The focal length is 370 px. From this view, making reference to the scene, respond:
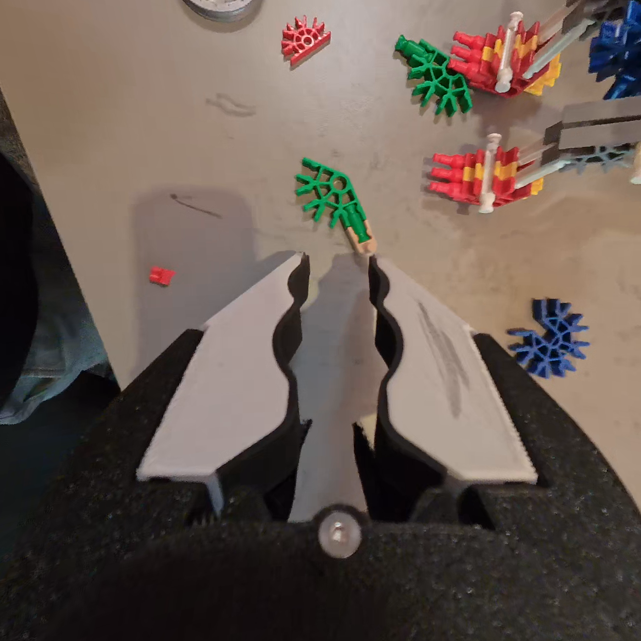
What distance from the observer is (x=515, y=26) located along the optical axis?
14.6 centimetres

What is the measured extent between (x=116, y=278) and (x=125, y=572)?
0.446ft

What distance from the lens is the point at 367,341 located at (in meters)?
0.169

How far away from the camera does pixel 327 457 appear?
0.171 m

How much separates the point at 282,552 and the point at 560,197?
19.4 centimetres

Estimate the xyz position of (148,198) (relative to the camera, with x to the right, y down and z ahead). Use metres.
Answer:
(-0.073, -0.053, 0.161)

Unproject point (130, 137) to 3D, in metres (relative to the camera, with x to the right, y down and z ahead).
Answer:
(-0.081, -0.079, 0.159)

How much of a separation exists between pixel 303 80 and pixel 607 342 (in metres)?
0.192

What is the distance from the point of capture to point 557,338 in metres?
0.169

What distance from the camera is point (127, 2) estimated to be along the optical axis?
0.509 ft

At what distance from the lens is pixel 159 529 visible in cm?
5.9

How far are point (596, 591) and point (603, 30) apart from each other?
0.143m

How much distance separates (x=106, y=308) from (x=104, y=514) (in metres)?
0.121

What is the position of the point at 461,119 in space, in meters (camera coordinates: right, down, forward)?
(0.067, -0.096, 0.166)

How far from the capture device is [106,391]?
670mm

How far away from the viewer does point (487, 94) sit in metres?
0.166

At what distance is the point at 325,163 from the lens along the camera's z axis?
0.539 feet
